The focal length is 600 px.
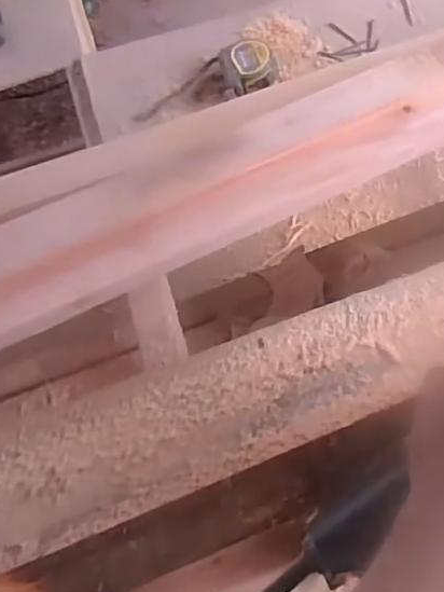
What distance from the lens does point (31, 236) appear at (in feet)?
1.910

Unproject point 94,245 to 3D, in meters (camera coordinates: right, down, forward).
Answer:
(-0.113, -0.050, 0.574)

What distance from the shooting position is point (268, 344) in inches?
22.24

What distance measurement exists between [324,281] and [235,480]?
55.7cm

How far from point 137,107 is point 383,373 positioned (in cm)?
45.6

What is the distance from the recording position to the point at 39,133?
6.085 ft

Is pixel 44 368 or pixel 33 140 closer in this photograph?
pixel 44 368

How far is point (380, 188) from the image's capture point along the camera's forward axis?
5.071ft

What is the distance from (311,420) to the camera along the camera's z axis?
531 millimetres

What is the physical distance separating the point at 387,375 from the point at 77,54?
1.996 ft

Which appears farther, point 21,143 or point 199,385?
point 21,143

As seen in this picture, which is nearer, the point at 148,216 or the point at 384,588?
the point at 384,588

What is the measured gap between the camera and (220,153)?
559mm

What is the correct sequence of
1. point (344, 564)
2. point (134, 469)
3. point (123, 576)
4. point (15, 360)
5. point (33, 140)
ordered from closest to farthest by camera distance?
point (344, 564) → point (123, 576) → point (134, 469) → point (15, 360) → point (33, 140)

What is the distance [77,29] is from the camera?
0.847 metres

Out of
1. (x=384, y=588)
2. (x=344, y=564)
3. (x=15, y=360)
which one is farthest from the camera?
(x=15, y=360)

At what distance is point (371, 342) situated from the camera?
548mm

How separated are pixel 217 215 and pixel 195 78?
292mm

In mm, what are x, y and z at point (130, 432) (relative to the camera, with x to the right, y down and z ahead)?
(-73, 113, 559)

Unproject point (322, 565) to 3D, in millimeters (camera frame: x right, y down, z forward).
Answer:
(68, 172, 412)

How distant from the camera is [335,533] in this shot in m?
0.416

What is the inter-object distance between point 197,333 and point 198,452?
0.453 m

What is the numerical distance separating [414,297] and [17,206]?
1.308 ft
